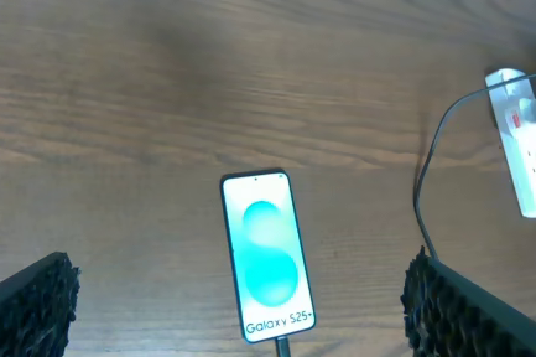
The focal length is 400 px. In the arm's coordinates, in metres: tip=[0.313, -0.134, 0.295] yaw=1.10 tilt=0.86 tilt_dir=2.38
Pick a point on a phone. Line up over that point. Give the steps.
Phone: at (264, 241)
Going straight down, the gripper lands at: (137, 280)
Error right in the image ≈ 0.120 m
Error up in the image ≈ 0.038 m
Image right, in the arm's axes = (cos(yaw), sin(yaw)) = (cos(1.10), sin(1.10)) = (0.454, 0.891)
Image up, in the arm's axes = (-sin(yaw), cos(yaw)) = (-0.891, 0.454)
Move = error right × image right + error up × image up = 0.120 × (0.454, 0.891) + 0.038 × (-0.891, 0.454) = (0.021, 0.124) m
Target = tip + move = (0.313, -0.134) + (0.021, 0.124) = (0.334, -0.010) m
Distance to move = √(0.021² + 0.124²) = 0.126 m
Lined up already (within 0.02 m)? 0.126 ≥ 0.02, so no
